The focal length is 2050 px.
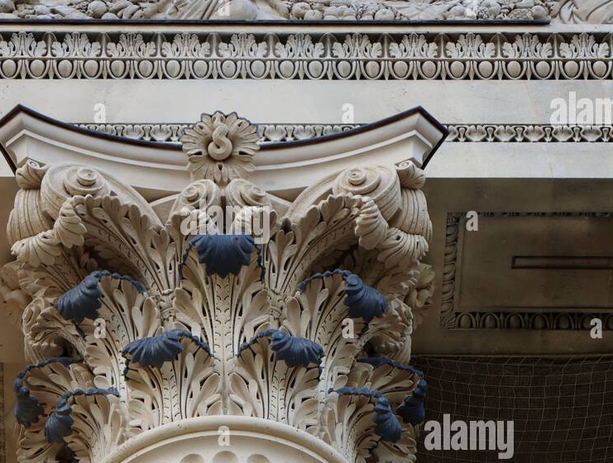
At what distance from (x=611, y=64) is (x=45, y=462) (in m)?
4.88

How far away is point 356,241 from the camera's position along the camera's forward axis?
42.8ft

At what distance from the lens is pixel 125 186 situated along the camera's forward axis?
509 inches

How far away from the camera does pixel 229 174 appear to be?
13.0 metres

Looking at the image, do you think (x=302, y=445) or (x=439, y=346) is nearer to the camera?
(x=302, y=445)

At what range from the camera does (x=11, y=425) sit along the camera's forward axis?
15.0m

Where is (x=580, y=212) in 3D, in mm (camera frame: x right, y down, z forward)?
(1848, -131, 13955)

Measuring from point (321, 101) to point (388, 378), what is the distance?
2263 mm

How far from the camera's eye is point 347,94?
47.0 ft

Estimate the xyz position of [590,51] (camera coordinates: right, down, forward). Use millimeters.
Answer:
(1999, -1268, 14586)

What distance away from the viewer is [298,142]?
13228 millimetres

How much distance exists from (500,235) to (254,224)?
2.14 m

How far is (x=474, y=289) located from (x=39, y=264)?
3260 millimetres

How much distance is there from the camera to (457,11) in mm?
15205

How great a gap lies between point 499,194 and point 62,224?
3075 millimetres

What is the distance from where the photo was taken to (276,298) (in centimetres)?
1258

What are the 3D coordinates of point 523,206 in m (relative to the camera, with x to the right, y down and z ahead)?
(1.46, -0.17, 13.91)

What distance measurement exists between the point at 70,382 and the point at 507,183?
10.7 ft

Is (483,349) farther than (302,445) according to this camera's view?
Yes

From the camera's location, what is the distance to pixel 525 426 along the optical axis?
15277 millimetres
